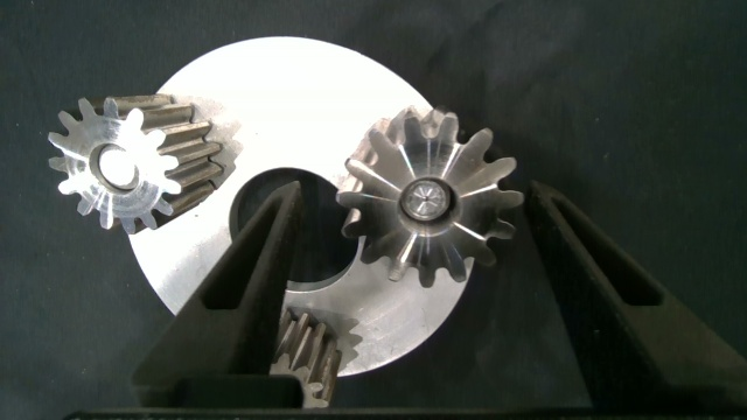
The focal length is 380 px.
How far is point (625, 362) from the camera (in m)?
0.07
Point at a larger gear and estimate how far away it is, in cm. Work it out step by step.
Position in the image: (425, 211)
Edge pixels: (411, 266), (452, 113)
Size in pixels = sqrt((452 - 411)^2 + (266 - 113)^2) = 158 px
True size ≈ 4.5 cm
Distance from the camera = focal length * true size / size in pixels = 380 * 4.5 / 158 = 10.8 cm
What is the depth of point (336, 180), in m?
0.14
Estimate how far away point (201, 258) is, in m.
0.15
